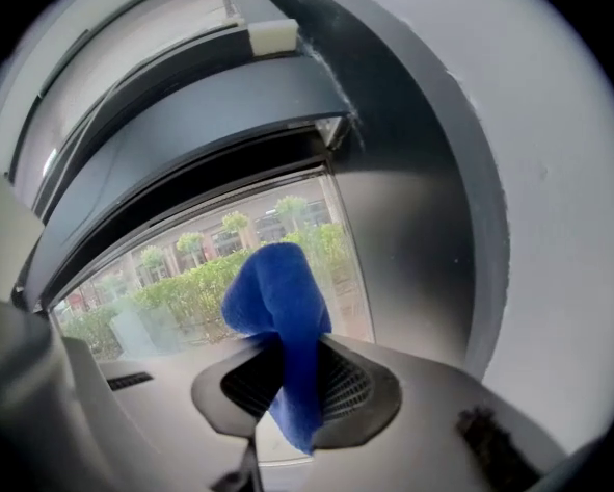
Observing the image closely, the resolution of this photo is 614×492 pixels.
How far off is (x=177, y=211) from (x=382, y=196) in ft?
0.577

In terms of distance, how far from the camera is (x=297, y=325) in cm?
8.4

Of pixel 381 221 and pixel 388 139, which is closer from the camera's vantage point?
pixel 388 139

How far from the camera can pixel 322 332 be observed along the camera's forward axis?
9.0 cm

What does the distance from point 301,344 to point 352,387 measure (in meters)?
0.036

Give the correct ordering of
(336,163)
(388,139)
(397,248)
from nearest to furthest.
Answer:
(388,139) → (397,248) → (336,163)

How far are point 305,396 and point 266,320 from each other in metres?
0.057

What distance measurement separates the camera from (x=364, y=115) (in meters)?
0.077

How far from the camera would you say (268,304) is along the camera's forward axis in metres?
0.094

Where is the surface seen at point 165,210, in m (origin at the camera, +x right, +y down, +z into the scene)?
(-0.130, -0.034, 0.113)

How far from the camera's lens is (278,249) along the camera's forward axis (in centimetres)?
10.3

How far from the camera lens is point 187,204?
12.1cm

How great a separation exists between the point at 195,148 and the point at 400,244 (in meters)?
0.136

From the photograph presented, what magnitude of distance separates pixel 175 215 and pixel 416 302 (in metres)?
0.226

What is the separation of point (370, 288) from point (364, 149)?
11.9cm

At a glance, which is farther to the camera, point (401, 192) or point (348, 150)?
point (348, 150)

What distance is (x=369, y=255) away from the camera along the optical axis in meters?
0.131

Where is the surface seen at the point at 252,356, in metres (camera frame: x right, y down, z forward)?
(-0.027, 0.055, 0.065)

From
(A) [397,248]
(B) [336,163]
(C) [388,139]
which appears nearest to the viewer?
(C) [388,139]

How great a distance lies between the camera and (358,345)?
70mm

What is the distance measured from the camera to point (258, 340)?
0.079m

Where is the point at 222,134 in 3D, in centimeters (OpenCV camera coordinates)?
(-4.6, -6.2, 7.0)
